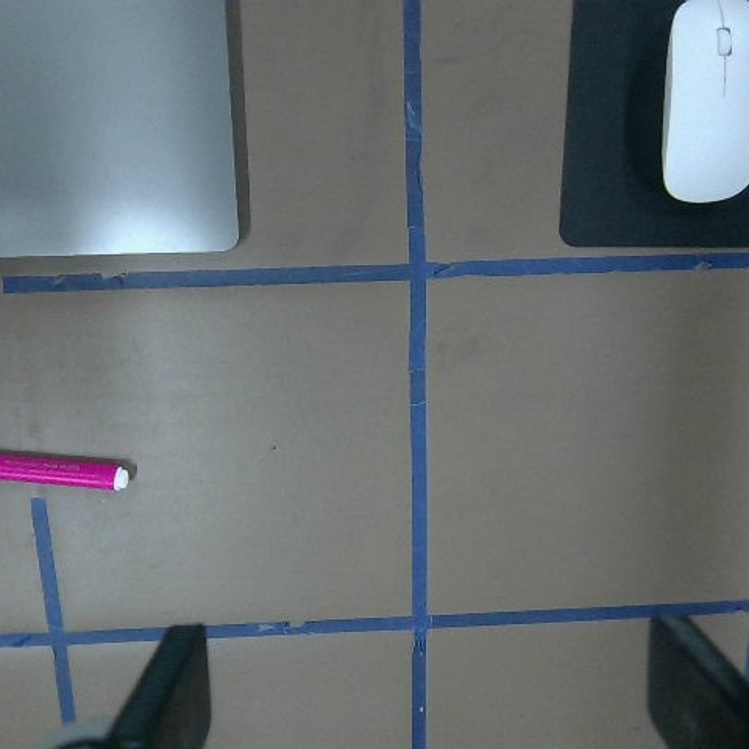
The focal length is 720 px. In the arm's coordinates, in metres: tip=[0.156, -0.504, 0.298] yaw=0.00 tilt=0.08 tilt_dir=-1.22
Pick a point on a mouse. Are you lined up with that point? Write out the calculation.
Mouse: pixel (718, 69)
Going straight down, the gripper lands at: (377, 388)
Gap right in the image: about 0.190 m
Gap up in the image: about 0.183 m
Image right, in the arm's axes = (cos(yaw), sin(yaw)) = (cos(0.00), sin(0.00)) = (1.000, 0.000)
Image up, in the arm's axes = (-sin(yaw), cos(yaw)) = (0.000, 1.000)
Move = gap right * image right + gap up * image up = 0.190 * (1.000, 0.000) + 0.183 * (0.000, 1.000) = (0.190, 0.183) m
Target = tip + move = (0.156, -0.504) + (0.190, 0.183) = (0.346, -0.321) m
Length of the move = sqrt(0.190^2 + 0.183^2) = 0.264 m
Lined up (within 0.02 m)? 0.264 >= 0.02, so no
